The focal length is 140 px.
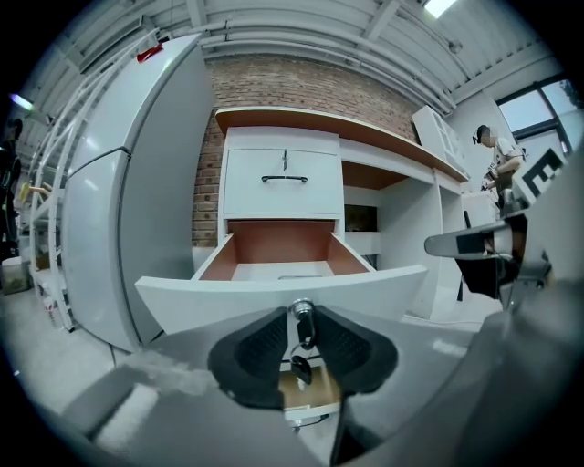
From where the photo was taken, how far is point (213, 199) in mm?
797

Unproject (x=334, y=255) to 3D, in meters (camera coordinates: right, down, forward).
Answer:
(0.100, 0.049, 0.356)

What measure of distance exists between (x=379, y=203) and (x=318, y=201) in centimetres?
71.4

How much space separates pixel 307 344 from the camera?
0.097 meters

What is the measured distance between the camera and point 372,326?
6.4 centimetres

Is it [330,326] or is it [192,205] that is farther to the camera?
[192,205]

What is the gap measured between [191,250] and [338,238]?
833 millimetres

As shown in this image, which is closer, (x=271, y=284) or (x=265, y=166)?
(x=271, y=284)

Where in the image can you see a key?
[300,369]

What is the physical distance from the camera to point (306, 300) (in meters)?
0.113

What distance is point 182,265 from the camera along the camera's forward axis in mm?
609

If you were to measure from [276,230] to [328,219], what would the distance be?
145 mm

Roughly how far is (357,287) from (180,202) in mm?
836

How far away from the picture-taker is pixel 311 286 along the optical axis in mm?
115

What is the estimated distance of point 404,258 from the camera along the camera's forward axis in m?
0.644

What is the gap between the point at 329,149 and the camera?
35.1 centimetres

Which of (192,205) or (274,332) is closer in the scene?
(274,332)

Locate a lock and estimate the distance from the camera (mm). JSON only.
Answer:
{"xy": [300, 313], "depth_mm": 105}

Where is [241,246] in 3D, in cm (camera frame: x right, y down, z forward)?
(-15.6, 2.6, 37.3)
